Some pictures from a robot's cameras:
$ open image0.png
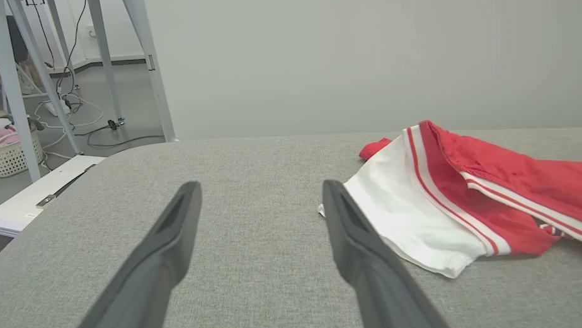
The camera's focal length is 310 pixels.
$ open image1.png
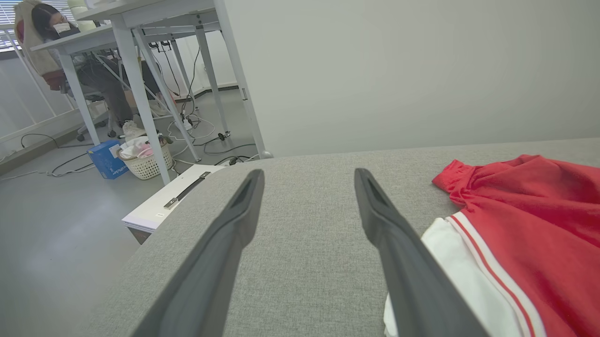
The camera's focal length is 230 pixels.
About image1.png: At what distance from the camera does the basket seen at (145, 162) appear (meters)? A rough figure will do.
About 1.21 m.
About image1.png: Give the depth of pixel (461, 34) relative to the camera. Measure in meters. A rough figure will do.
About 0.47 m.
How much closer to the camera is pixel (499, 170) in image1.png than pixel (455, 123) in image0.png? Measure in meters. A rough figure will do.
0.47 m.
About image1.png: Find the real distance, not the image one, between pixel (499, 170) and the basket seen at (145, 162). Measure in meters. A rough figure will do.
About 1.42 m.
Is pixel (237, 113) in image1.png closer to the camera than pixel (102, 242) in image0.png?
No.
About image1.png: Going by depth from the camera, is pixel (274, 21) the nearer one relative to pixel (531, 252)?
No.
